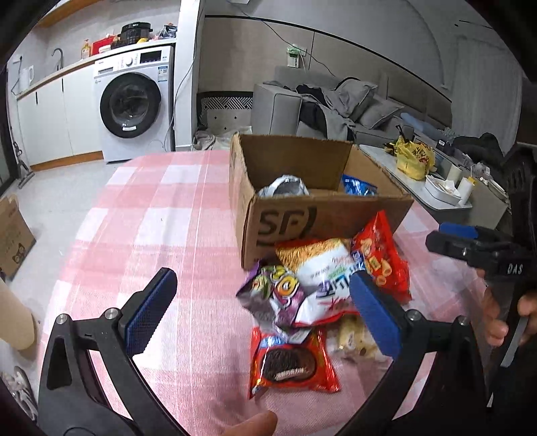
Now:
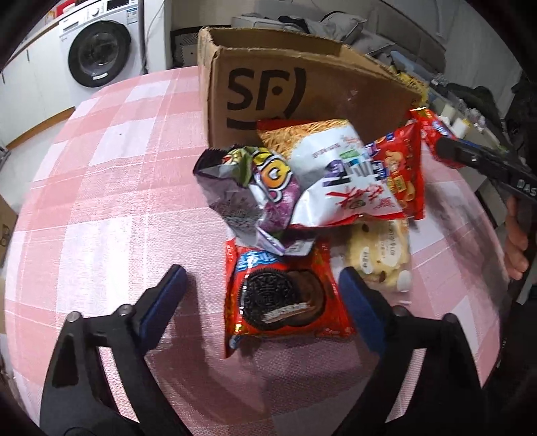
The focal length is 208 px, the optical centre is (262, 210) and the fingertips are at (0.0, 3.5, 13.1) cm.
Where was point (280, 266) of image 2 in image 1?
[288, 346]
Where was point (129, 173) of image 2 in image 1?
[173, 261]
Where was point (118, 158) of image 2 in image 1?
[162, 244]
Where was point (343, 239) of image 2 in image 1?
[336, 325]
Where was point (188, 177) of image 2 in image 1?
[222, 274]
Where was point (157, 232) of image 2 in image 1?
[200, 315]
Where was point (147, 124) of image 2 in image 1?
[184, 214]
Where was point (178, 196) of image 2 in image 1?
[215, 288]
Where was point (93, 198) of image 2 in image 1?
[141, 276]
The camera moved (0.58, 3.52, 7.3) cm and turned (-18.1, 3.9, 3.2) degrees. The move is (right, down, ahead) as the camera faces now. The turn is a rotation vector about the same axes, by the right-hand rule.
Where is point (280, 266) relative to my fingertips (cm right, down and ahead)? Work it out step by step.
Same point in image 1: (288, 346)
Lens distortion: too large to triangulate
Estimated depth: about 12.0 cm
Right of the camera: about 1.1 cm
Down from the camera: about 3.4 cm
Offset = (right, down, depth) - fingertips = (1.1, 3.4, 12.0) - (0.0, 3.5, 13.1) = (1.1, -0.1, -1.1) cm
Between the fingers? yes
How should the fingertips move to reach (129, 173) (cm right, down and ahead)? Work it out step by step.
Same point in image 1: (173, 261)
Lens distortion: too large to triangulate
Estimated depth: about 19.0 cm
Right of the camera: about -14.6 cm
Down from the camera: about -4.1 cm
Offset = (right, down, depth) - fingertips = (-14.6, -4.1, 19.0) - (0.0, 3.5, 13.1) = (-14.6, -7.6, 5.9) cm
Between the fingers? no
